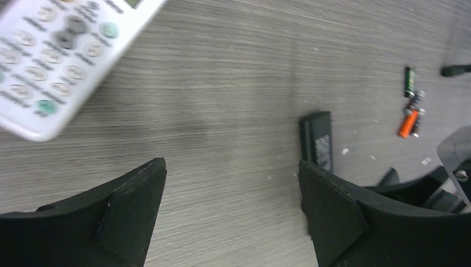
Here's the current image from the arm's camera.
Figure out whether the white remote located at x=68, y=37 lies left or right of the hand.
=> left
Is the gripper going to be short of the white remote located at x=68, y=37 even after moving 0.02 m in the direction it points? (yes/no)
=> yes
